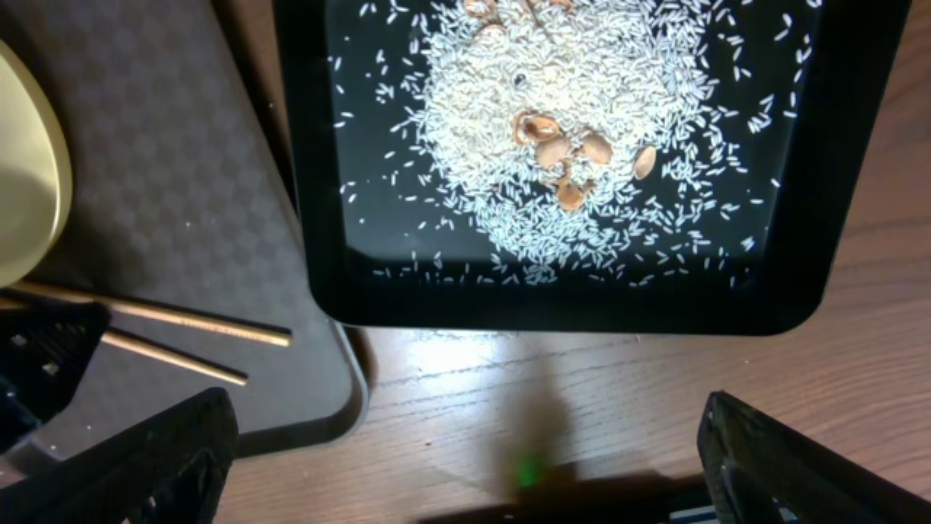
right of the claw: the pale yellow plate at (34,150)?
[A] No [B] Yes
A
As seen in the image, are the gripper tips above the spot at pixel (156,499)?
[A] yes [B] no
A
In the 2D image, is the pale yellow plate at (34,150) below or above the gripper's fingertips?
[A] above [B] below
A
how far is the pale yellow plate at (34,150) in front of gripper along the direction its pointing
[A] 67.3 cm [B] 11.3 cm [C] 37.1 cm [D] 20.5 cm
D
